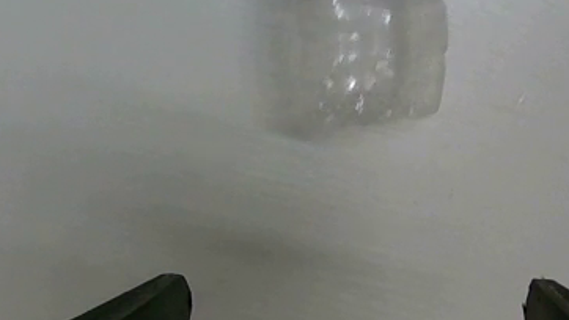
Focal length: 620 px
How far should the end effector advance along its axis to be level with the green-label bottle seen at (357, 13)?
14.6 cm.
